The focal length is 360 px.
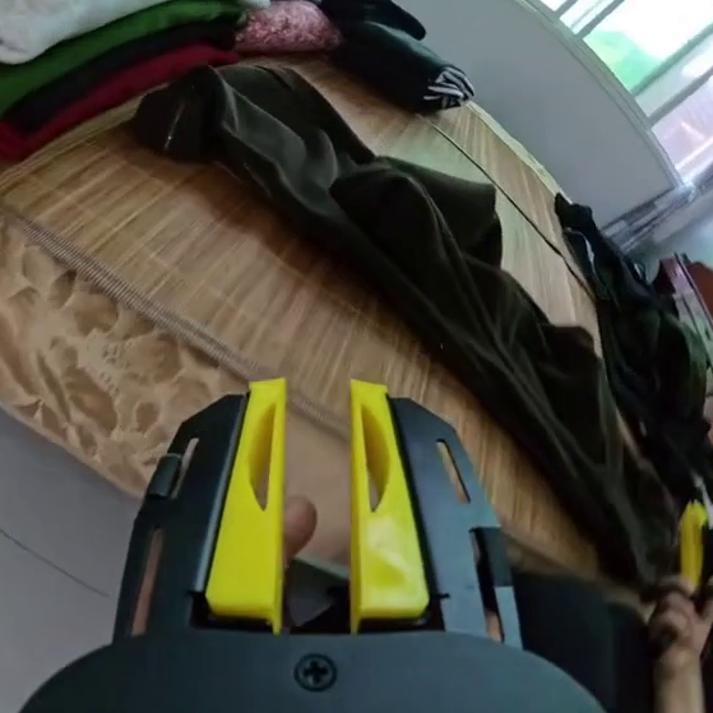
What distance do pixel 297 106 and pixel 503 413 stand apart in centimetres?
46.8

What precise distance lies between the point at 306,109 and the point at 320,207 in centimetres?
21.1

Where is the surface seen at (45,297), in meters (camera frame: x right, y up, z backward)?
(-0.235, 0.052, -0.210)

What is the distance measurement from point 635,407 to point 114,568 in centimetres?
125.8

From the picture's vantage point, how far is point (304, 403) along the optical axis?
27.4 centimetres

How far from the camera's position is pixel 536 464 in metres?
0.421

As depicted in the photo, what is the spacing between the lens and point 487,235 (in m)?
0.455

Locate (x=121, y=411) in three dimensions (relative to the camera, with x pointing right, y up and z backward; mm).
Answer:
(-185, -40, -244)

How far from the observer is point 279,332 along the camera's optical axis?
292mm

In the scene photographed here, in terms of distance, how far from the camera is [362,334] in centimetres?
34.0

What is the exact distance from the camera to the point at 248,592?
0.185 ft

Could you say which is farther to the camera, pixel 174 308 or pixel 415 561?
pixel 174 308

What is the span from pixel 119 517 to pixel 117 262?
60.0cm

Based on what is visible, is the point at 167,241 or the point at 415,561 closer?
the point at 415,561

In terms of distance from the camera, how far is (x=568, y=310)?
76.0 centimetres

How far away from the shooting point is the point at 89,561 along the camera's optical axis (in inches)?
19.89

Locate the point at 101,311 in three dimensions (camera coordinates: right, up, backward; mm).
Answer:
(-187, 38, -225)

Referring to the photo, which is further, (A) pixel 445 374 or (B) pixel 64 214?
(A) pixel 445 374

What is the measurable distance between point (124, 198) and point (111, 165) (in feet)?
0.170

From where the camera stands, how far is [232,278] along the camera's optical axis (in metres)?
0.289

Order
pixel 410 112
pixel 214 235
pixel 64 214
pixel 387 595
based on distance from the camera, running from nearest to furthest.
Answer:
pixel 387 595 < pixel 64 214 < pixel 214 235 < pixel 410 112

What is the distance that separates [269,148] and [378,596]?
0.405 metres

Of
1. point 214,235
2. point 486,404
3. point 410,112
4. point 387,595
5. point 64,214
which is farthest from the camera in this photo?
point 410,112
